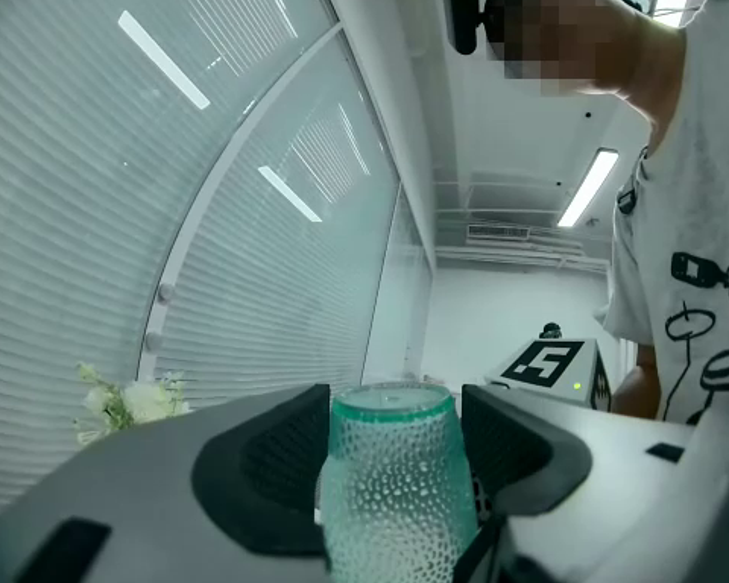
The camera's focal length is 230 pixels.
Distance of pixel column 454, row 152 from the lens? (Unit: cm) About 233.8 centimeters
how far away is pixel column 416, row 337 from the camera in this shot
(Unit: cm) About 275.3 centimeters
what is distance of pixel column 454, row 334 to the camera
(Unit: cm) About 328.3 centimeters
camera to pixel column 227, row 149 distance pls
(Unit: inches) About 18.1 inches
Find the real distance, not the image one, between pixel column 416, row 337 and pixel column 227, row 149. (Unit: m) About 2.657 meters
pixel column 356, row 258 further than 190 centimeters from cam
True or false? False
